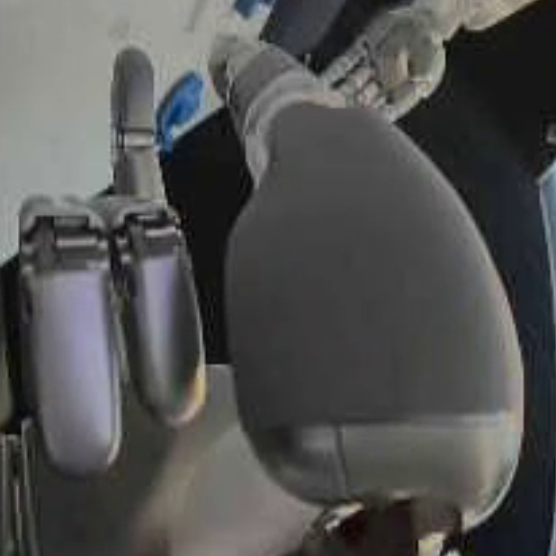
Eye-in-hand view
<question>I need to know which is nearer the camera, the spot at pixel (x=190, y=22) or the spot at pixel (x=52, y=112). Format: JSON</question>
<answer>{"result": "spot at pixel (x=52, y=112)"}</answer>
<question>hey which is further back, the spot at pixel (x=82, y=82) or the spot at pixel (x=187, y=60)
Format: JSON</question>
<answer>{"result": "spot at pixel (x=187, y=60)"}</answer>
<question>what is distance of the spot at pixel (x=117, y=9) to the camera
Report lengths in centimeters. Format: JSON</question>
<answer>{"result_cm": 17.8}</answer>
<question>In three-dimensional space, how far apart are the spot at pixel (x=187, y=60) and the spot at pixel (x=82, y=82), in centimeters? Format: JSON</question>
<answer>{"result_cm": 13.1}</answer>
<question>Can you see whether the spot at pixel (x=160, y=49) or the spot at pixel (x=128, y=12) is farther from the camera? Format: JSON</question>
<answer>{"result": "spot at pixel (x=160, y=49)"}</answer>
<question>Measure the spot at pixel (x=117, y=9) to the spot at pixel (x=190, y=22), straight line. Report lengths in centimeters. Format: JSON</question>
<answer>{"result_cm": 9.3}</answer>
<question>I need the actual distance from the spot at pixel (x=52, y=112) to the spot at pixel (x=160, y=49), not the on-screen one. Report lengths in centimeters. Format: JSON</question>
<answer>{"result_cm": 10.3}</answer>
